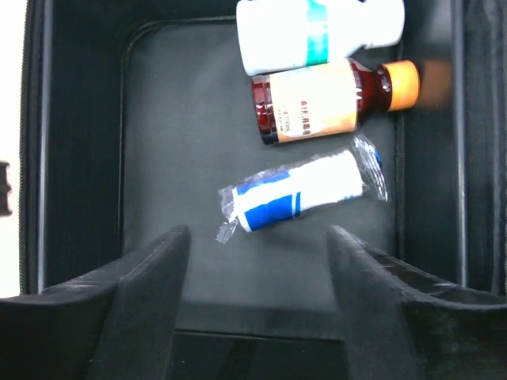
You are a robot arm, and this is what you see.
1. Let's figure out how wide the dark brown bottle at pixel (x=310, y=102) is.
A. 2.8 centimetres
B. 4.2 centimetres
B. 4.2 centimetres
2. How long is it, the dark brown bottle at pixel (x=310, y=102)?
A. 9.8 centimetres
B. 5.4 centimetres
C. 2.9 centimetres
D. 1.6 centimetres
A. 9.8 centimetres
